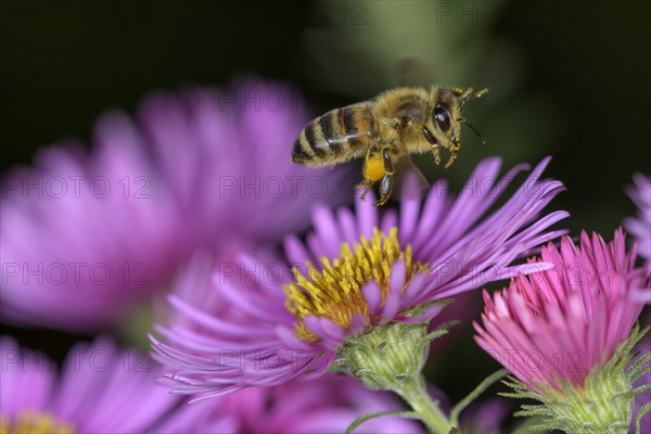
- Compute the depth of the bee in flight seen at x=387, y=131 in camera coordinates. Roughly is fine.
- 4 inches
